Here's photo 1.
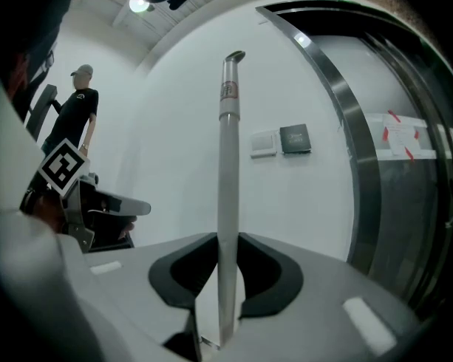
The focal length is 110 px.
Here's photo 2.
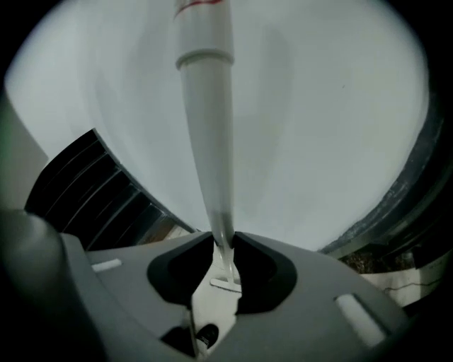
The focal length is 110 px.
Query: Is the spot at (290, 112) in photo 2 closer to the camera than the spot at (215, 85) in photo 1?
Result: yep
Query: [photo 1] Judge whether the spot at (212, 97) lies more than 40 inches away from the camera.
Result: nope
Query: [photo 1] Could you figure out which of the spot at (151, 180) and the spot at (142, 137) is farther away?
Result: the spot at (142, 137)
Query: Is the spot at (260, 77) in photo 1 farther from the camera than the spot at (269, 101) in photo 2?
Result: yep
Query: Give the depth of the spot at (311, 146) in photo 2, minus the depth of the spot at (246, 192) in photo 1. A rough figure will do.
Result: -10 inches
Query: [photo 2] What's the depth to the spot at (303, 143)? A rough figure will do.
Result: 4 inches
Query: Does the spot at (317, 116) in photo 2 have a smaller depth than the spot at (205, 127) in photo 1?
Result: yep
